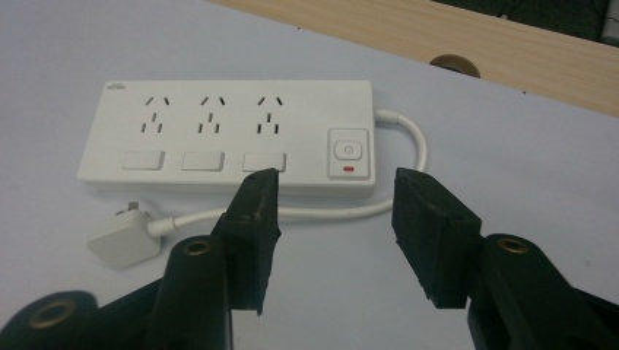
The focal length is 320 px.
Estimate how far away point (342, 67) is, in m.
0.272
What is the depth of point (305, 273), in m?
0.216
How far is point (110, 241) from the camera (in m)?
0.199
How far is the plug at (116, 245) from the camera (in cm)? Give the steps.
Actual size ≈ 3.9 cm
Edges: (98, 257), (147, 226)
Apparent size = √((147 − 98)² + (257 − 226)²) = 58 px
Depth = focal length × actual size ÷ apparent size = 320 × 3.9 ÷ 58 = 21.5 cm
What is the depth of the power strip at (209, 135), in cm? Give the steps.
Actual size ≈ 20.8 cm
Edges: (90, 133), (372, 139)
Apparent size = √((372 − 90)² + (139 − 133)²) = 282 px
Depth = focal length × actual size ÷ apparent size = 320 × 20.8 ÷ 282 = 23.6 cm
